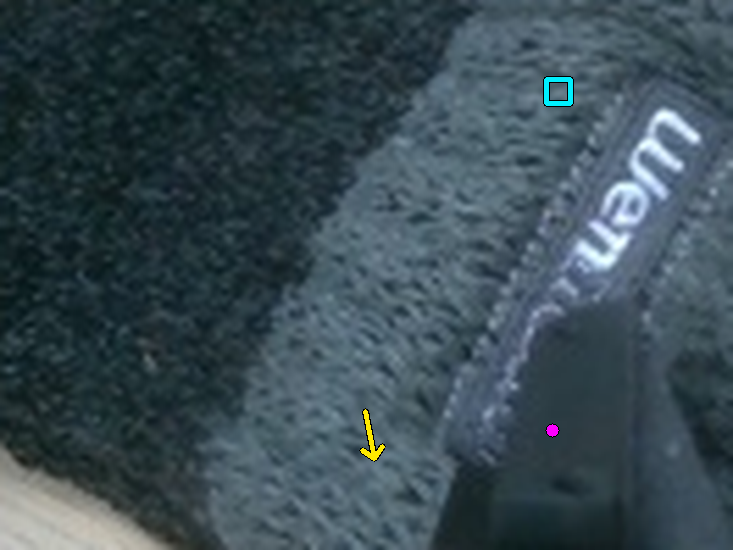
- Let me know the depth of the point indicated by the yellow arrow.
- around 11.0 centimetres
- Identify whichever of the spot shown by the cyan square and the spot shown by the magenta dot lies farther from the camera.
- the spot shown by the cyan square
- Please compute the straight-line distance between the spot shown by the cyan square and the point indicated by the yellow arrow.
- around 3.8 centimetres
